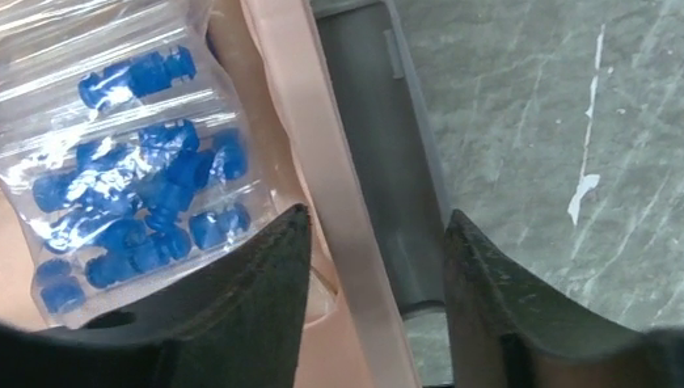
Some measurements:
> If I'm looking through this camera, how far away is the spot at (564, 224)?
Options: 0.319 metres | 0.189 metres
0.319 metres
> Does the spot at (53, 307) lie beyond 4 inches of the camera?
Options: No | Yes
Yes
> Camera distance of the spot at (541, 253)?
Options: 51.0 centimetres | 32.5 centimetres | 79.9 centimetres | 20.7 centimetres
32.5 centimetres
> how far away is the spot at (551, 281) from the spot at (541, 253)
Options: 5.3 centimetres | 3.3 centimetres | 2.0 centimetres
2.0 centimetres
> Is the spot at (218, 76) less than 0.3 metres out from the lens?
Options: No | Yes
Yes
